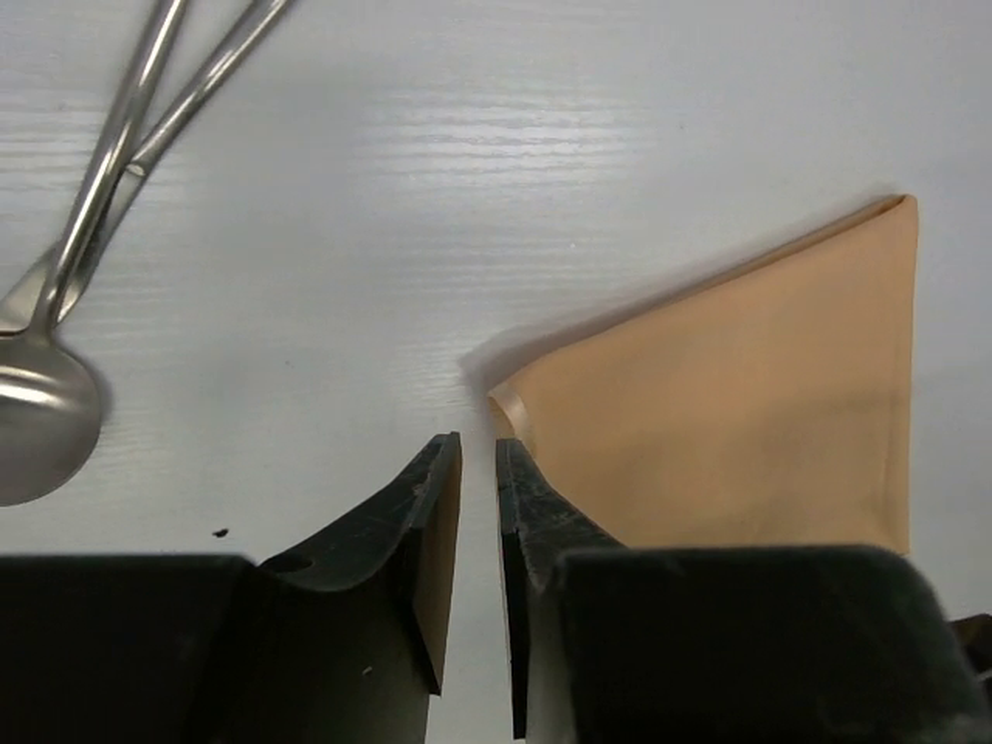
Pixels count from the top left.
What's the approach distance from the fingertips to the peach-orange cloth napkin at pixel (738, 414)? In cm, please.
Approx. 10.2 centimetres.
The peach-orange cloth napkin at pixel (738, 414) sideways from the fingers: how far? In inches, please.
5.1 inches to the right to line up with the peach-orange cloth napkin at pixel (738, 414).
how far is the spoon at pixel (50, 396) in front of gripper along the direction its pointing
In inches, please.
Something like 1.2 inches.
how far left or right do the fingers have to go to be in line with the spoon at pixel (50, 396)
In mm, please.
My estimate is 131 millimetres to the left.
